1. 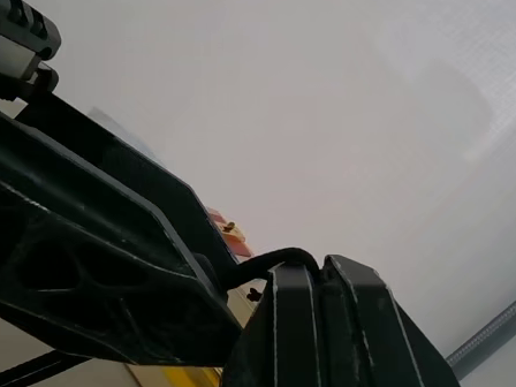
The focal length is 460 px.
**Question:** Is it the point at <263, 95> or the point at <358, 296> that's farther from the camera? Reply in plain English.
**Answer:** The point at <263, 95> lies farther out.

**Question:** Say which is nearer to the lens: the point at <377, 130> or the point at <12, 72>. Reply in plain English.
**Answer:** The point at <12, 72>.

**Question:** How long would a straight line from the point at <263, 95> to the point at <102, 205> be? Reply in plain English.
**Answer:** Approximately 59.4 centimetres.

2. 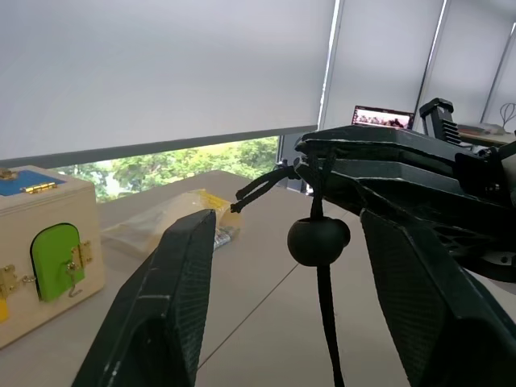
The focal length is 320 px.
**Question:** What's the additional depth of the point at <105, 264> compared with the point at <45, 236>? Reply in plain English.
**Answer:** 13.0 centimetres behind.

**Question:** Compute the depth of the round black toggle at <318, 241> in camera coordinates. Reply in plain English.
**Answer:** 10.2 centimetres from the camera.

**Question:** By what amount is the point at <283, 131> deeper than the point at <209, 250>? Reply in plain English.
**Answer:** Roughly 121.4 centimetres farther from the camera.

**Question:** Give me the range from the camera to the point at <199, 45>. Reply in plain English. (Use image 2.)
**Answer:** I'd estimate 83.9 centimetres.

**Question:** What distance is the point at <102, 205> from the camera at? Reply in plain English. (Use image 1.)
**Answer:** Roughly 6.9 centimetres.

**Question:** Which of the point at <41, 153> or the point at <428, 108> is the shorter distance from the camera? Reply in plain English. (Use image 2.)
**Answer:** The point at <428, 108> is nearer.

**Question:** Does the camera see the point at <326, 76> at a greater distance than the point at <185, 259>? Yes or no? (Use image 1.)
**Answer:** Yes.

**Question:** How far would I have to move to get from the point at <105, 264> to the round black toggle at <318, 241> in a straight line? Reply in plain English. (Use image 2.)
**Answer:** Just about 40.0 centimetres.

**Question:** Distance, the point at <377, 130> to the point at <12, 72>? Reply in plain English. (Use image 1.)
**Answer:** I'd say 57.8 centimetres.

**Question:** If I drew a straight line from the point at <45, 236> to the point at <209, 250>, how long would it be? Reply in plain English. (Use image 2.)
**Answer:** I get 27.3 centimetres.

